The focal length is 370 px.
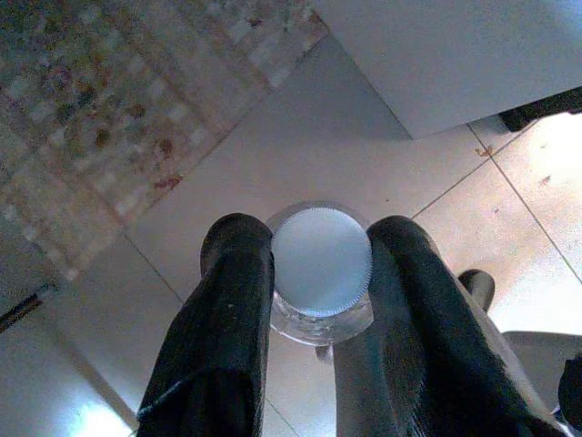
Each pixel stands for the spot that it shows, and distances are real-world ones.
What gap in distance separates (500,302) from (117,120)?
719 millimetres

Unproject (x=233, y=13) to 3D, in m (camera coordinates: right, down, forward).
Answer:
(-0.096, -0.326, 0.589)

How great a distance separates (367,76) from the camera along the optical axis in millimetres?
588

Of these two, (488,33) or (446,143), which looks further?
(446,143)

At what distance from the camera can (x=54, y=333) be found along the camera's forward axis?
0.646 m

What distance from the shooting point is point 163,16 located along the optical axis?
59.0 centimetres

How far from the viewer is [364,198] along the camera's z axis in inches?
24.13

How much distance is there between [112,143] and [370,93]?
438 millimetres

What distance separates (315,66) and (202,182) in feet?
0.875

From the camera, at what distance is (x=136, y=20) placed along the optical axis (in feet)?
1.941

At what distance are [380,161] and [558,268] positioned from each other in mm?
352

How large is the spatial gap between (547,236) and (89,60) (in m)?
0.810

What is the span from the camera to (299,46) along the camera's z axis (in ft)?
1.945

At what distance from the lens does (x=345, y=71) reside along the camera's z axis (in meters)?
0.596

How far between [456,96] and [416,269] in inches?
15.72

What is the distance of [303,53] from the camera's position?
595 mm

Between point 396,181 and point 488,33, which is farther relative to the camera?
point 396,181

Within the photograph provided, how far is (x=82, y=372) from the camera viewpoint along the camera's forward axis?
653mm

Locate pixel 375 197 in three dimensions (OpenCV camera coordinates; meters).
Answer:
(0.137, -0.032, 0.612)

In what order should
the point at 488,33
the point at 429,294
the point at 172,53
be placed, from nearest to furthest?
the point at 429,294 → the point at 488,33 → the point at 172,53

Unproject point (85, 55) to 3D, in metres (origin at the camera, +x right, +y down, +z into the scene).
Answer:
(-0.341, -0.262, 0.599)

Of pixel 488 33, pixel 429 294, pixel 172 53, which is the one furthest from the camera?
pixel 172 53

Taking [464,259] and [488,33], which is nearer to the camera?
[488,33]
